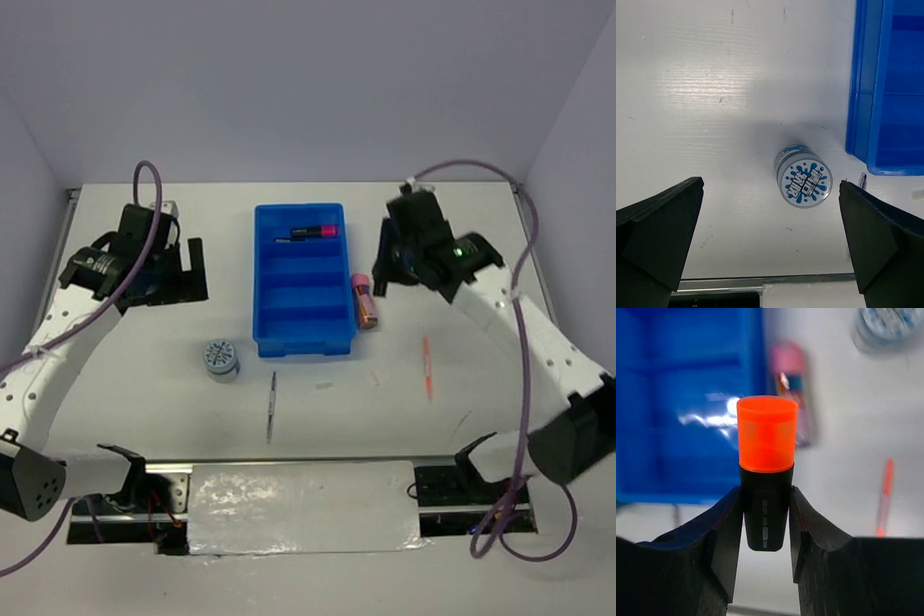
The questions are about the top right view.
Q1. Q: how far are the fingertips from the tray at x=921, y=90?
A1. 30.4 cm

